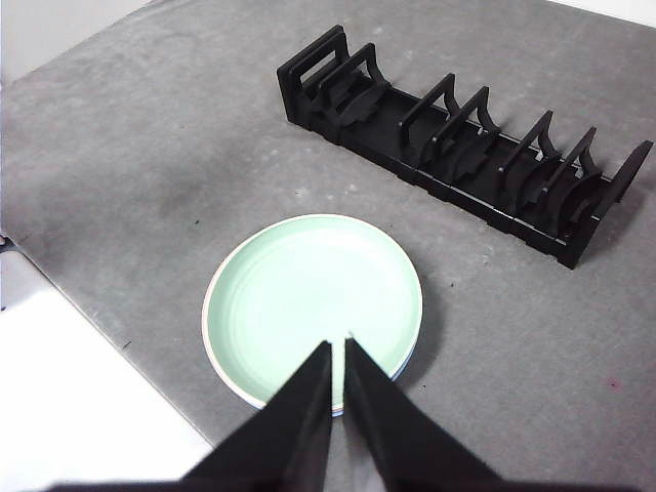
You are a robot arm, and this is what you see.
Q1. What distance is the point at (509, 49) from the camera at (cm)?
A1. 67 centimeters

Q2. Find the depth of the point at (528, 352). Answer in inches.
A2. 16 inches

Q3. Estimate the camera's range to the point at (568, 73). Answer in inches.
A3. 25 inches

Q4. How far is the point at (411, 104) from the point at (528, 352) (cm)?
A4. 35 centimeters

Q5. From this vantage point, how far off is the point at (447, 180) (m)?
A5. 0.51 meters

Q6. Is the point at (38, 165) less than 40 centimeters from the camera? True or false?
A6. False

